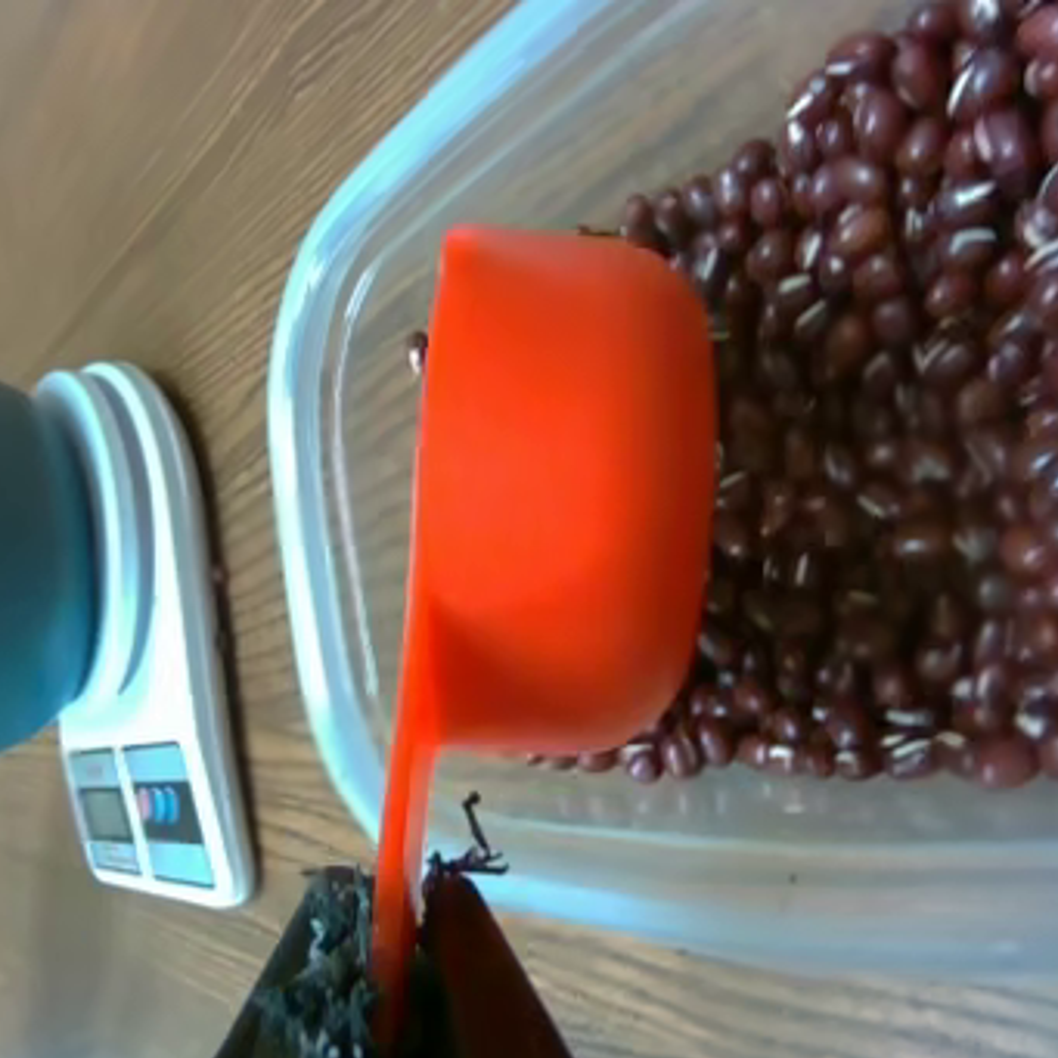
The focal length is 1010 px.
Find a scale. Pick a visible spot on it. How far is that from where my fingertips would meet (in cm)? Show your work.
Where the fingertips would meet: pixel (418, 924), depth ~ 9.5 cm
Scale: pixel (150, 746), depth ~ 38.5 cm
Ahead = object depth - fingertip depth = 38.5 - 9.5 = 29.0 cm
Right of the fingertips ~ -10.3 cm
Down from the fingertips ~ 3.9 cm
Straight-line distance = sqrt(ahead**2 + right**2 + down**2) = sqrt(29.0**2 + (-10.3)**2 + 3.9**2) = 31.0 cm
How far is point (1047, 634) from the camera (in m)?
0.118
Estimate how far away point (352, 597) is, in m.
0.181
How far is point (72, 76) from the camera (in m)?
0.495
